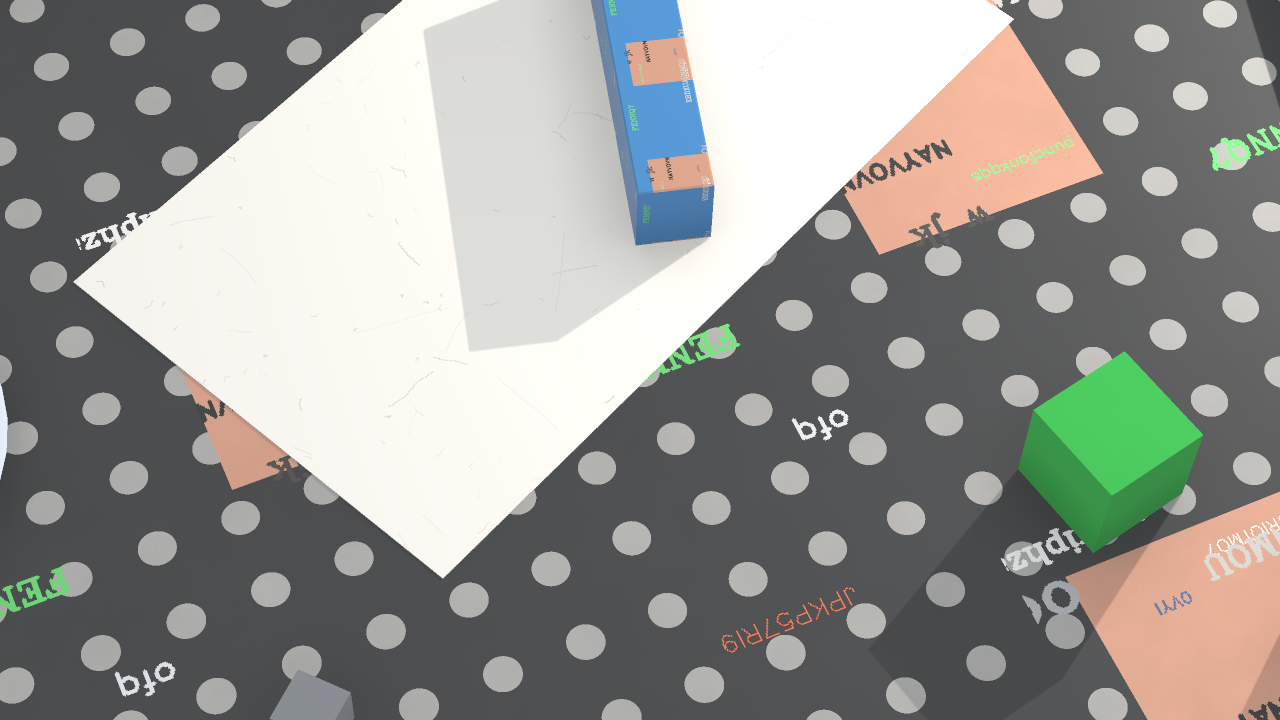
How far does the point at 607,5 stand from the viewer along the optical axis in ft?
4.88

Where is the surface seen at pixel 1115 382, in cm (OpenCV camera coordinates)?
(22.1, 1.0, 136.5)

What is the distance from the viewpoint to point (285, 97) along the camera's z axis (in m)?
1.51

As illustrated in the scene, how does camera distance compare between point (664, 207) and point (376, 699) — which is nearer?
point (376, 699)

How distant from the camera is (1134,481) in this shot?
1.34 metres

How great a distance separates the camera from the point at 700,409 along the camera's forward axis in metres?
1.42

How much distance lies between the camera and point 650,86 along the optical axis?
1.46 metres

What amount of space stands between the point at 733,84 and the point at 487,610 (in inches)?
12.88

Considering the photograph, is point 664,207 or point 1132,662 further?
point 664,207

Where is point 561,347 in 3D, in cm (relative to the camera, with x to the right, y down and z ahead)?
(-3.8, -0.6, 143.3)

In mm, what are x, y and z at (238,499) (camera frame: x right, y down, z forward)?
(-190, 66, 1386)

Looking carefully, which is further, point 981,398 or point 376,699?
point 981,398

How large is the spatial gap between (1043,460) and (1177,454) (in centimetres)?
6.4

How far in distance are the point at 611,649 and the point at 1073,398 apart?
0.24 meters

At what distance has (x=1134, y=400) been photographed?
1.36 metres

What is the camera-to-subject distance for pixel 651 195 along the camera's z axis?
1429mm

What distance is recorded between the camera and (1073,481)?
4.458 ft

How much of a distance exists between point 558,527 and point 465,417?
7.5 cm

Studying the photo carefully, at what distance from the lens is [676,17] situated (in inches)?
58.41

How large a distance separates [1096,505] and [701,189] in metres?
0.25

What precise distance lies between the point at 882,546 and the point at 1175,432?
14.6 cm
